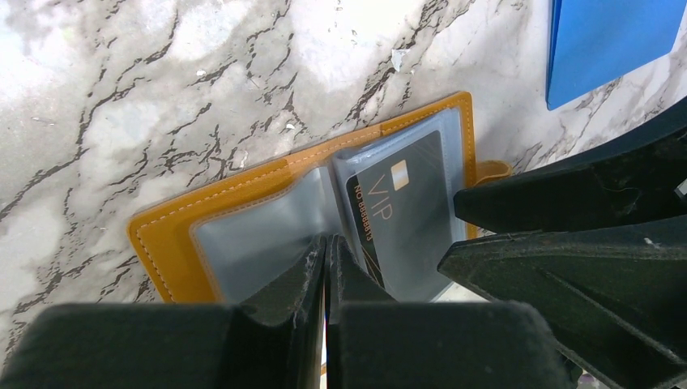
i need the depth for the spot at pixel column 571, row 276
Give it in centimeters.
12.2
What distance separates the spot at pixel column 597, row 31 from the spot at pixel column 90, row 134? Give it in centimeters.
27.1
What is the direct line distance between the spot at pixel column 362, row 66 and the spot at pixel column 489, row 279? Give it in centimeters.
9.8
What's farther from the viewpoint: the spot at pixel column 628, row 355 or the spot at pixel column 597, row 31?
spot at pixel column 597, row 31
Is it the spot at pixel column 90, row 134 or the spot at pixel column 489, row 279 that's farther from the camera?
spot at pixel column 489, row 279
Could you work out the distance between the spot at pixel column 340, row 250 and the spot at pixel column 571, row 276? Give it in centimeters.
8.1
How far away from the viewer does the spot at pixel column 340, row 250 sit? Give it in centimeters.
12.1
